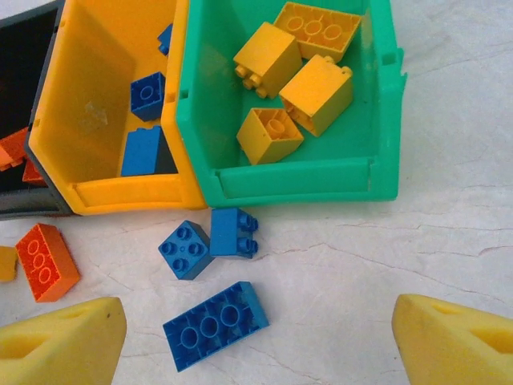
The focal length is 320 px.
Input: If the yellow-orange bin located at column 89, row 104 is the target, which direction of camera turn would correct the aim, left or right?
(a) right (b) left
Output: b
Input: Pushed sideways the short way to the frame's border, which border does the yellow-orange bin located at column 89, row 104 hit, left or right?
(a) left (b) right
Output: a
